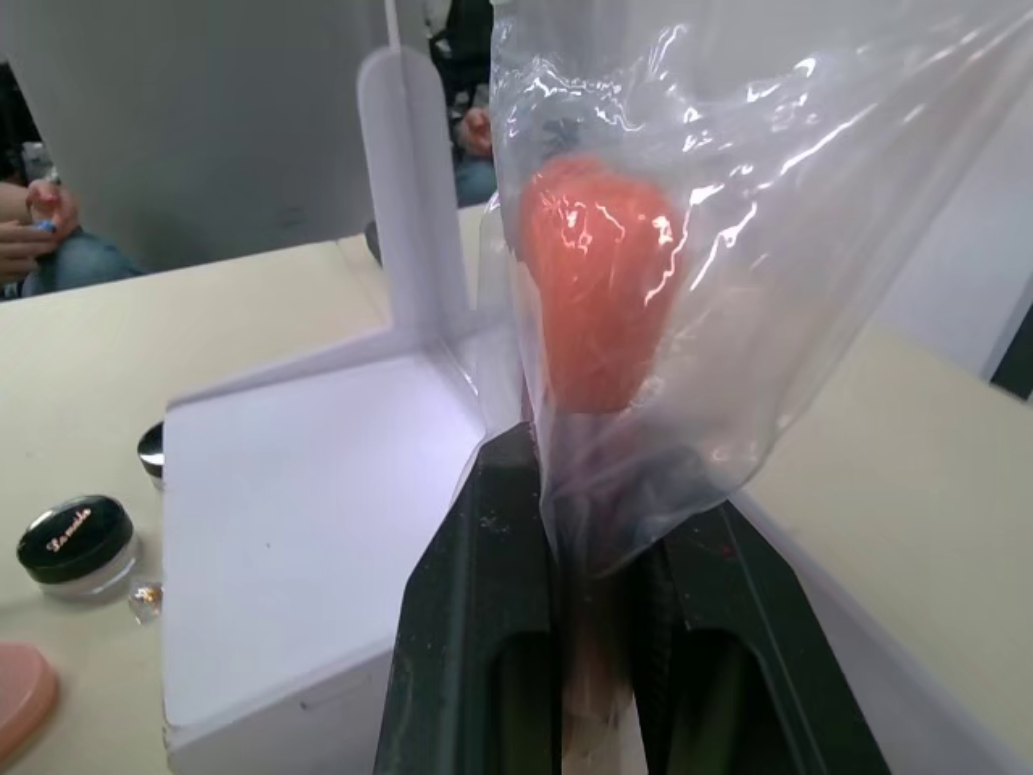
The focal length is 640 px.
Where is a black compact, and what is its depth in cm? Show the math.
Pixel: (76, 538)
Opposite edges: (57, 505), (101, 593)
Span in pixels = sqrt((101 - 57)^2 + (593 - 505)^2) = 98 px
True span: about 5.5 cm
Depth = focal length * true span / span in pixels = 640 * 5.5 / 98 = 35.9 cm
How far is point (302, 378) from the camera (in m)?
0.29
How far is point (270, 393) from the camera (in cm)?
28.1
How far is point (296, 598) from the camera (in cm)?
19.4
